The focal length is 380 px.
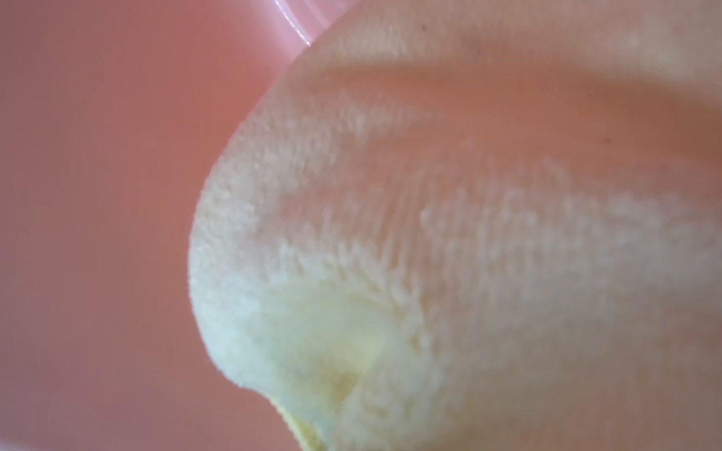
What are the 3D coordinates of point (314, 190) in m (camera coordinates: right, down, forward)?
(-0.008, -0.006, 0.066)

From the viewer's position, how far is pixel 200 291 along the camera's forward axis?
0.240ft

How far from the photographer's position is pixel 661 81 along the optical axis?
0.204 ft

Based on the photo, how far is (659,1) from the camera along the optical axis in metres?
0.065

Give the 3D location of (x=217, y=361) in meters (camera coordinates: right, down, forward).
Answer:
(-0.028, 0.025, 0.075)

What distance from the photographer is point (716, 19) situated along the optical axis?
0.200 feet

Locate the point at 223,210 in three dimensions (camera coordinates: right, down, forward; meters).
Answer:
(-0.026, -0.003, 0.073)

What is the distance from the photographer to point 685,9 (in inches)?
2.48

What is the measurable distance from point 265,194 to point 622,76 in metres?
0.067

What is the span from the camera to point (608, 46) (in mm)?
66

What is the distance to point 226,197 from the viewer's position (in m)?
0.073

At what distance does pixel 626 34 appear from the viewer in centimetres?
6.5

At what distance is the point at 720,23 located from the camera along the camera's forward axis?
61mm
